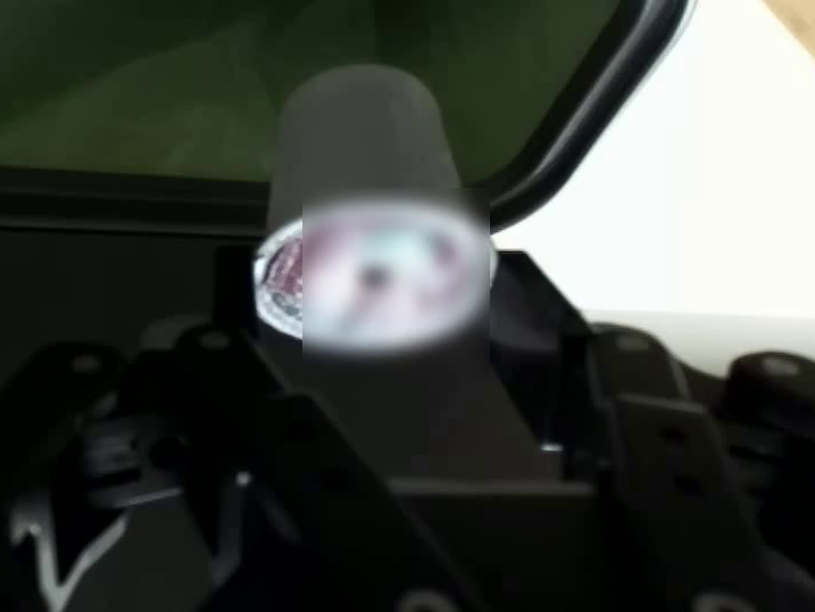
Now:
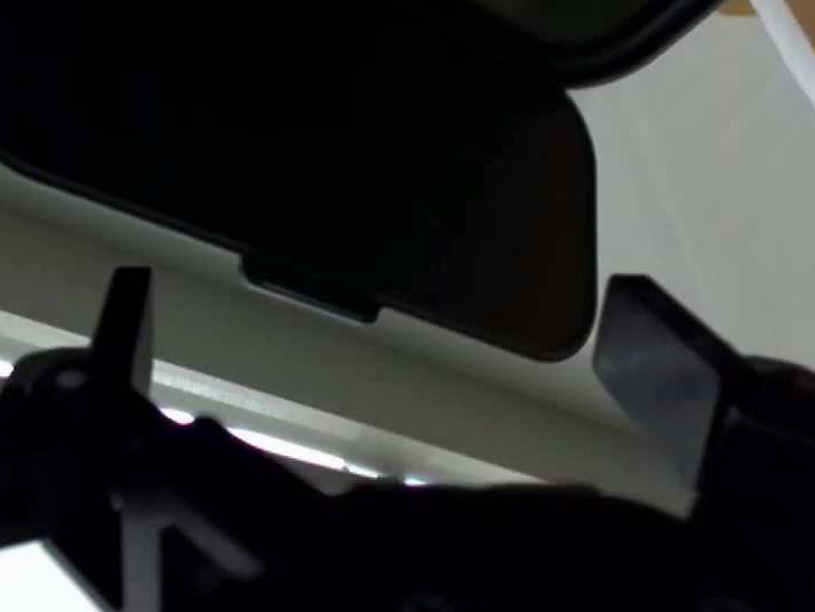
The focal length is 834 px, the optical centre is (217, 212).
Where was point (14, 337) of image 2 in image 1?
hidden
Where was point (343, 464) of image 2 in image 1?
hidden
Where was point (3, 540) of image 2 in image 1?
on the gripper
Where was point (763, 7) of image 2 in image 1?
out of view
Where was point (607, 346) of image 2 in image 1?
on the gripper
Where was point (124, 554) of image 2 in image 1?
on the gripper
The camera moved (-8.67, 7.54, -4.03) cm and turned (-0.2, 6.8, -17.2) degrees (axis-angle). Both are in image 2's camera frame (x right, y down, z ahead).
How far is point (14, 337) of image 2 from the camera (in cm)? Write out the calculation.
Same point in image 1: hidden, so can't triangulate
Depth ≈ 69.3 cm
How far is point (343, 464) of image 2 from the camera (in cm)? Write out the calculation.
Same point in image 1: hidden, so can't triangulate
Depth ≈ 88.5 cm
